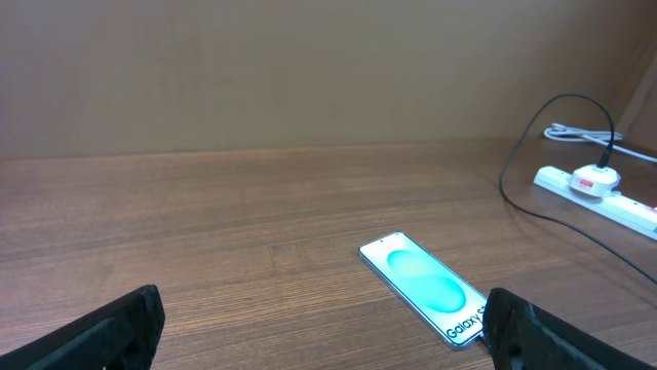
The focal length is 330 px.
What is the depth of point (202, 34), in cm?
50.2
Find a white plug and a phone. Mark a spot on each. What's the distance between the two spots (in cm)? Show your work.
White plug: at (593, 180), depth ≈ 49.9 cm
Phone: at (448, 303), depth ≈ 31.9 cm
Gap across the image ≈ 31.1 cm
Depth gap = 49.9 - 31.9 = 18.0 cm
Total distance = sqrt(gap across the image^2 + depth gap^2) = sqrt(31.1^2 + 18.0^2) = 35.9 cm
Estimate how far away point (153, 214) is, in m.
0.42
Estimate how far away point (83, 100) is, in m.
0.50
